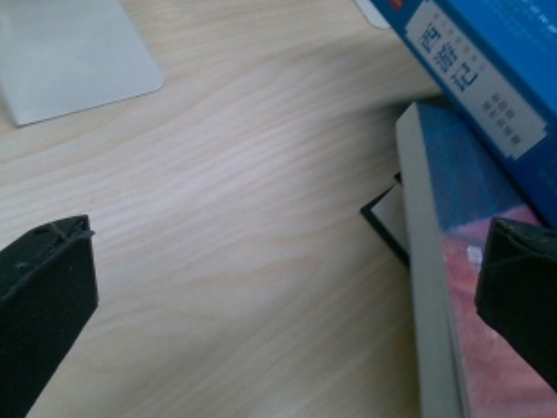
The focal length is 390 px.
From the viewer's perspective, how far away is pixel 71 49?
0.719 feet

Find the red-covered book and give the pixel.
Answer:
(491, 336)

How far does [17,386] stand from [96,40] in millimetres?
223

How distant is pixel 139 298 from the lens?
170 mm

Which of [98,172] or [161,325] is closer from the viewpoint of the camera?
[161,325]

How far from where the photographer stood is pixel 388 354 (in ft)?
0.64

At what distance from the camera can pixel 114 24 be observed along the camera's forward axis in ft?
0.78

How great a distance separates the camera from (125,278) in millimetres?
172

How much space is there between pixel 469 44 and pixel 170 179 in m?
0.15

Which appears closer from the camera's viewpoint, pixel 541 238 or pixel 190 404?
pixel 541 238

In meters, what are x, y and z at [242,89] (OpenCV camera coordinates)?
(-0.023, -0.075, 0.244)

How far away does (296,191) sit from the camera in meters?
0.22

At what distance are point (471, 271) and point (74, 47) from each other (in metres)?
0.23

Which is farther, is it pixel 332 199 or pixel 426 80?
pixel 426 80

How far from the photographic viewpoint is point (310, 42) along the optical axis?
28.4 cm

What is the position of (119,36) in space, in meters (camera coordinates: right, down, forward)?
(-0.098, -0.107, 0.234)

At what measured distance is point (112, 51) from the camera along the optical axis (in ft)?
0.75

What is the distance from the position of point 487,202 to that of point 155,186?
151 mm

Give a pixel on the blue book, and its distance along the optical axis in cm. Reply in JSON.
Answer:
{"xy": [536, 109], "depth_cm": 15.5}
